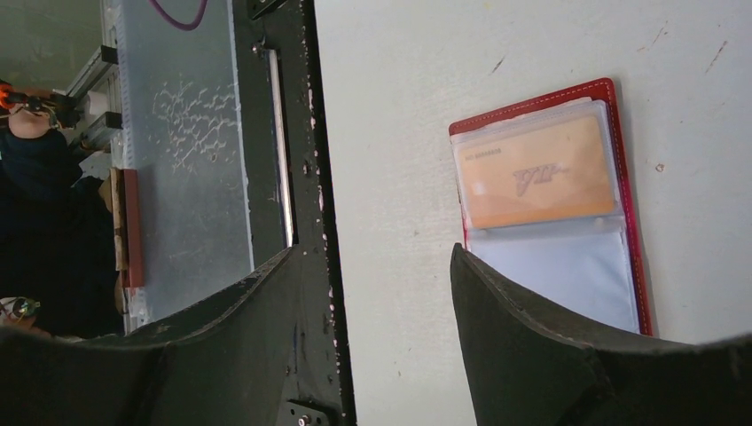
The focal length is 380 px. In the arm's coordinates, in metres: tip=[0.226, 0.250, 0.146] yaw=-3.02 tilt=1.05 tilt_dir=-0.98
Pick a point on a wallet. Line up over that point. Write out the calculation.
Wallet: at (549, 219)
Going straight down, the gripper lands at: (498, 237)
Gap right in the image ≈ 0.033 m
Gap up in the image ≈ 0.012 m
Image right, in the arm's axes = (cos(yaw), sin(yaw)) = (cos(-3.02), sin(-3.02)) = (-0.993, -0.121)
Image up, in the arm's axes = (-sin(yaw), cos(yaw)) = (0.121, -0.993)
Move = gap right · image right + gap up · image up = 0.033 · (-0.993, -0.121) + 0.012 · (0.121, -0.993) = (-0.031, -0.016) m
Goal = tip + move = (0.226, 0.250) + (-0.031, -0.016) = (0.195, 0.234) m
Distance to move = √((-0.031)² + (-0.016)²) = 0.035 m
Already lined up (within 0.02 m)? 0.035 ≥ 0.02, so no
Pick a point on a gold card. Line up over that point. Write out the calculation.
Gold card: at (534, 175)
Going straight down, the gripper lands at: (498, 237)
Gap right in the image ≈ 0.024 m
Gap up in the image ≈ 0.039 m
Image right, in the arm's axes = (cos(yaw), sin(yaw)) = (cos(-3.02), sin(-3.02)) = (-0.993, -0.121)
Image up, in the arm's axes = (-sin(yaw), cos(yaw)) = (0.121, -0.993)
Move = gap right · image right + gap up · image up = 0.024 · (-0.993, -0.121) + 0.039 · (0.121, -0.993) = (-0.019, -0.042) m
Goal = tip + move = (0.226, 0.250) + (-0.019, -0.042) = (0.207, 0.208) m
Distance to move = √((-0.019)² + (-0.042)²) = 0.046 m
Already lined up (within 0.02 m)? 0.046 ≥ 0.02, so no
